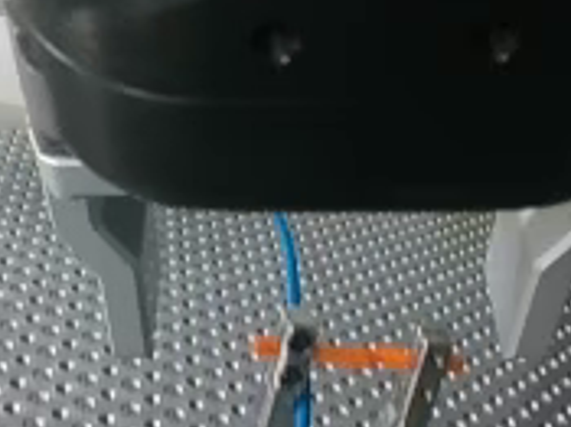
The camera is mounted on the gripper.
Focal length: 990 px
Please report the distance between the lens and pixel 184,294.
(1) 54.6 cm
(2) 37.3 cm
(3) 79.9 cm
(1)
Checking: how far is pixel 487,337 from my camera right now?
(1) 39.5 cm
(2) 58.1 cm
(2)
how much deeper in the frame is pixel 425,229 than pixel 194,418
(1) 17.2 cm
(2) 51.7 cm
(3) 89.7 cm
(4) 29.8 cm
(4)
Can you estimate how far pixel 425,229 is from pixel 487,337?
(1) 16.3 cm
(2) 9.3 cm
(1)
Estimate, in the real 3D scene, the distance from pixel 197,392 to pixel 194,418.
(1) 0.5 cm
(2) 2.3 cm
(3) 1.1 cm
(2)
